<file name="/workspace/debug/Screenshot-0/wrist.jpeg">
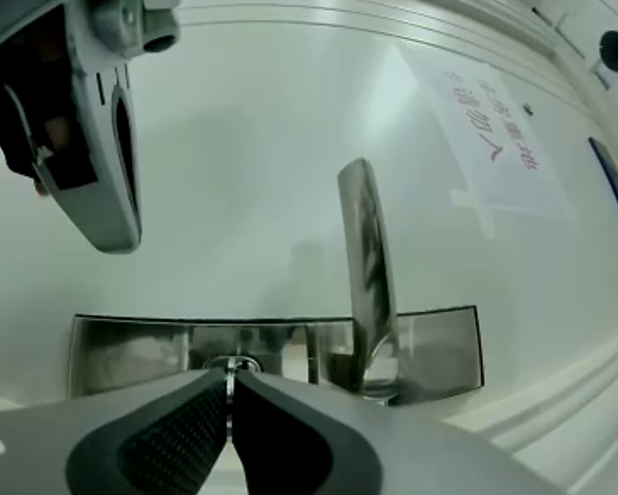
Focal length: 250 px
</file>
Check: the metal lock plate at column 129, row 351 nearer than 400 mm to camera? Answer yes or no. yes
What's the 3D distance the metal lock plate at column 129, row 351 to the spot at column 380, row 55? 470 mm
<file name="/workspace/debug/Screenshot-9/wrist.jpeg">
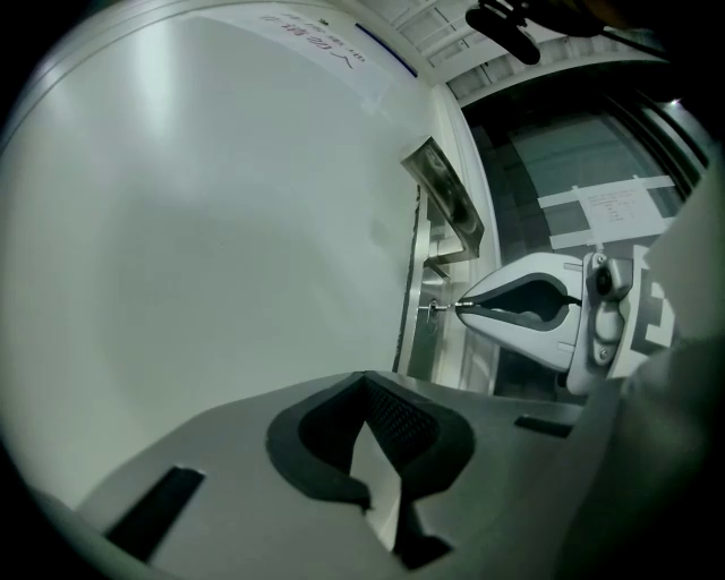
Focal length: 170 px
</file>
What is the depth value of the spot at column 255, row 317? 80 mm
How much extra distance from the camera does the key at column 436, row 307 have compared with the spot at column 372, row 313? 42 mm
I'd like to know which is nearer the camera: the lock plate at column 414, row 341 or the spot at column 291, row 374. the spot at column 291, row 374
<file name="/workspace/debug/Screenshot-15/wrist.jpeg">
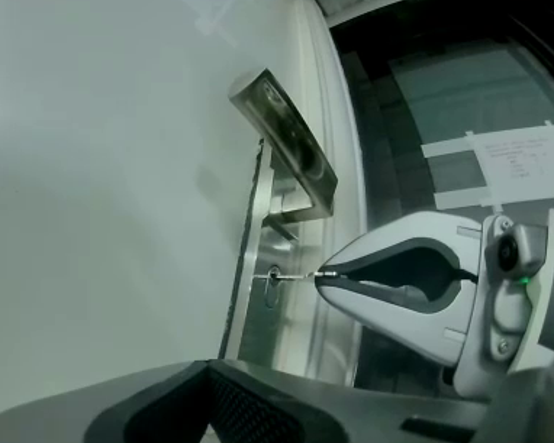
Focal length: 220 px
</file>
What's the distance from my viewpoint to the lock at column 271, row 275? 182 mm
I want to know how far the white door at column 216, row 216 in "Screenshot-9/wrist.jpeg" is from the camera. 69 mm
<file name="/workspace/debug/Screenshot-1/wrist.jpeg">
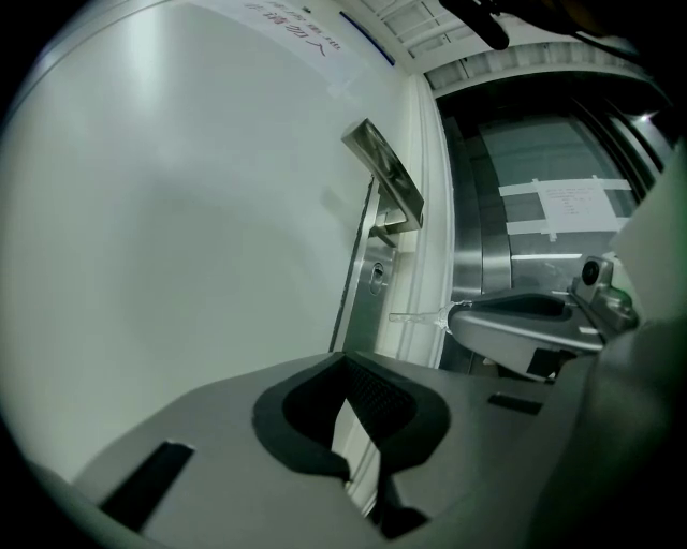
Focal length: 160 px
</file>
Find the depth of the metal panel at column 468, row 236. 425 mm
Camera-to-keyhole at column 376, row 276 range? 189 mm
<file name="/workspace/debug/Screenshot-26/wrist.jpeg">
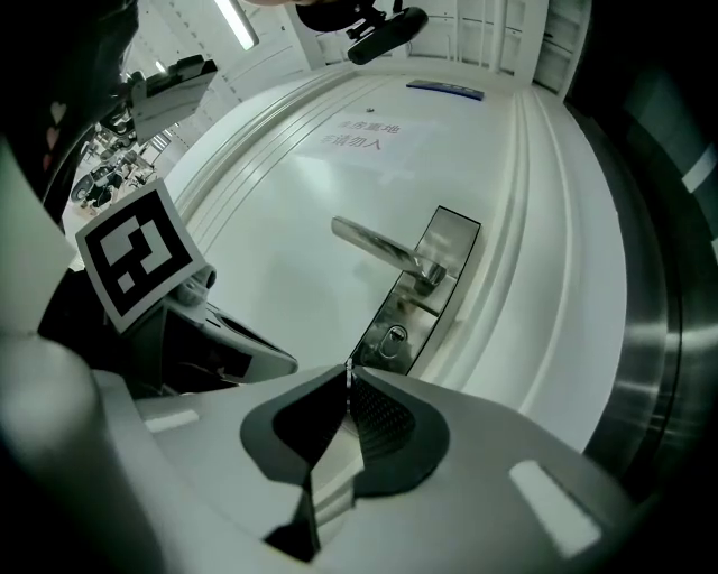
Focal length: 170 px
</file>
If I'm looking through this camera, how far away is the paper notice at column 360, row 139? 328 mm
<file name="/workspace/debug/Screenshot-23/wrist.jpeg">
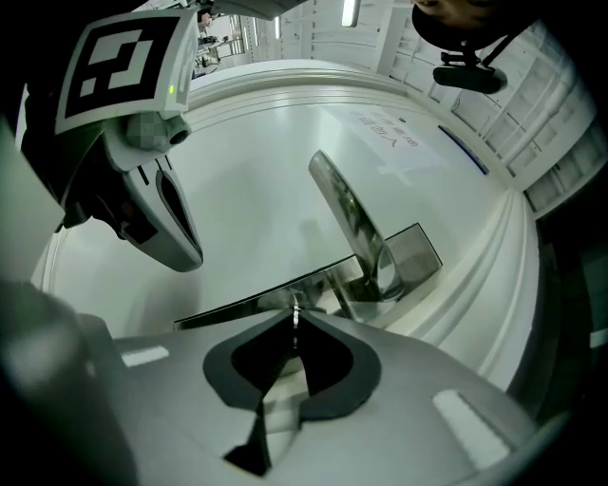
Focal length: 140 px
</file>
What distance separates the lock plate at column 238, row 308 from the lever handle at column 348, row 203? 139 mm
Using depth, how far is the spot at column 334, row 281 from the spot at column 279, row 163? 188 mm
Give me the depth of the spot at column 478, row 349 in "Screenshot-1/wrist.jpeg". 80 mm
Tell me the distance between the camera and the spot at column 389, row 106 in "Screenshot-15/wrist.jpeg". 726 mm
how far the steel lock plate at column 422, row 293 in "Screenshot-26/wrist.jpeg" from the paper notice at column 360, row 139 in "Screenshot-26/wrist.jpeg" 381 mm
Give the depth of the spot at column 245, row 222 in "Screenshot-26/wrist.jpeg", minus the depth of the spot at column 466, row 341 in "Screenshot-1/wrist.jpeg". 246 mm
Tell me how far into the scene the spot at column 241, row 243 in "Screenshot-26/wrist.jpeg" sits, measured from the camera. 315 mm
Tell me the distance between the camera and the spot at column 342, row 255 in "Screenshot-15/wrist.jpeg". 159 mm
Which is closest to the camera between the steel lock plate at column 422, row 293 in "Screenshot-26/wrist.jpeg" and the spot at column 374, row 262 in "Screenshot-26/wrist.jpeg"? the steel lock plate at column 422, row 293 in "Screenshot-26/wrist.jpeg"
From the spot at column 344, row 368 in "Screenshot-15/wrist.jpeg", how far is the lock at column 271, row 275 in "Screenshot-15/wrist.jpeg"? 167 mm
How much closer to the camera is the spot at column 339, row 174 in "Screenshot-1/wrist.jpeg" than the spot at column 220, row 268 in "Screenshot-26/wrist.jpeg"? 151 mm
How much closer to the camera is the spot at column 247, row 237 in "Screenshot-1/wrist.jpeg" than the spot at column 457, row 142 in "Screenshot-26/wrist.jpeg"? 164 mm
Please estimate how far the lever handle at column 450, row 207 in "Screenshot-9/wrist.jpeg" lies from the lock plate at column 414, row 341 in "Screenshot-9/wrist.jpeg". 117 mm
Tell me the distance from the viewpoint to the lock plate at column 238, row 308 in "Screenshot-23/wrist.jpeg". 128 mm
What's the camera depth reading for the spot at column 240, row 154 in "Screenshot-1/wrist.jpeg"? 95 mm
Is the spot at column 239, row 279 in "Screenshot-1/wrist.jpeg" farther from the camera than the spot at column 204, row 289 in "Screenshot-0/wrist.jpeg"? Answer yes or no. no
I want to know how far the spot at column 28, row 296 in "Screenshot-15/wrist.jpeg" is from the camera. 48 mm
